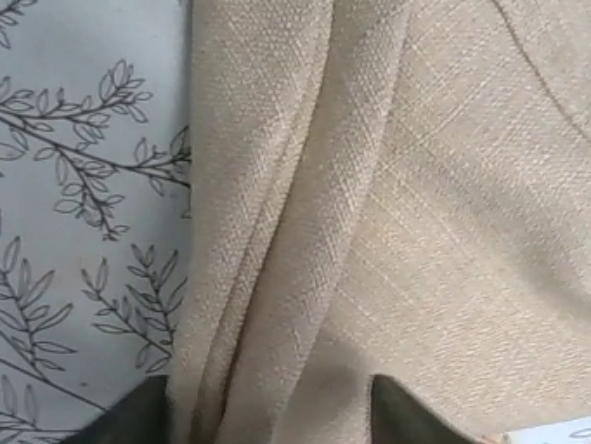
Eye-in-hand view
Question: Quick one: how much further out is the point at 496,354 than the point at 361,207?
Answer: Along the viewing axis, the point at 496,354 lies beyond the point at 361,207 by 25 millimeters.

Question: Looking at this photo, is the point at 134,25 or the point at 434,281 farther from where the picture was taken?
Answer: Of the point at 134,25 and the point at 434,281, the camera is farther from the point at 434,281.

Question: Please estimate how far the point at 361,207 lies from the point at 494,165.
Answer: The actual distance between the point at 361,207 and the point at 494,165 is close to 35 millimeters.

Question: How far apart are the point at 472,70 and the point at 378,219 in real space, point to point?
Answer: Between the point at 472,70 and the point at 378,219, the distance is 38 millimeters.

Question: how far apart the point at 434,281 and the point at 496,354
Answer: The straight-line distance between the point at 434,281 and the point at 496,354 is 31 millimeters.

